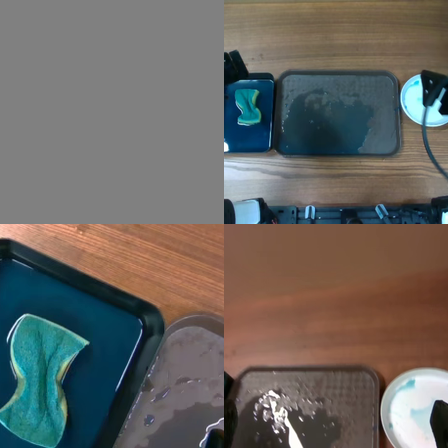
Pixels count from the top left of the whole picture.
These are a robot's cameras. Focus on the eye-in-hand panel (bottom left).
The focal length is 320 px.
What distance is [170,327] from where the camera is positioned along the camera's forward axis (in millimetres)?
346

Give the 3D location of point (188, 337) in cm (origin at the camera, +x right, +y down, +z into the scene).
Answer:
(7.6, 0.2, 35.2)

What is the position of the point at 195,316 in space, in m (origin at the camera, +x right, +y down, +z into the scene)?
(0.083, -0.020, 0.354)

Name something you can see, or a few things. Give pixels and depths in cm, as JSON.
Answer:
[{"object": "sponge", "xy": [40, 382], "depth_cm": 29.1}]

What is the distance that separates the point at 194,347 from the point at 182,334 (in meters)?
0.019

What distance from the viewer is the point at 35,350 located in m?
0.288

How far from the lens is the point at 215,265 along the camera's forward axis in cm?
36.4

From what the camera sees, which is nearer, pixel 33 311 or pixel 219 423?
pixel 33 311

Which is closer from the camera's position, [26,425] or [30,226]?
[26,425]

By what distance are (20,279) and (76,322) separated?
0.073 m

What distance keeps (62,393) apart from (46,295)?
0.101m

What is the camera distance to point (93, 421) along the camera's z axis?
32.8 cm

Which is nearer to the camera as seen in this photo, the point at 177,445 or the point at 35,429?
the point at 35,429

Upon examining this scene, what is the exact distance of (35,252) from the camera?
11.38 inches

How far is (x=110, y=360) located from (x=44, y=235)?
0.148 m

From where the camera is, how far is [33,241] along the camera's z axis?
1.062 ft

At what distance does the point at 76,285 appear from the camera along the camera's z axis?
31.8 centimetres

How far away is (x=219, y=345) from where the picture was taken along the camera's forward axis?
0.359 metres
